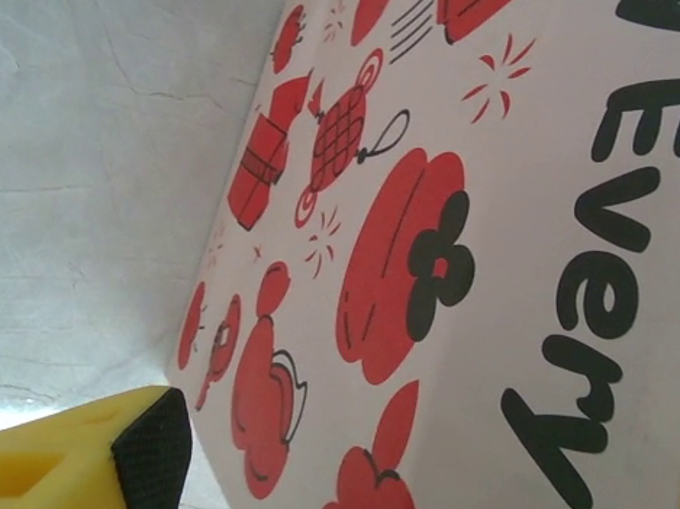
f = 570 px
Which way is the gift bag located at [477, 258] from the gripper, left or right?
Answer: Right.
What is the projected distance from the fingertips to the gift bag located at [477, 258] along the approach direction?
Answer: 2.3 centimeters.
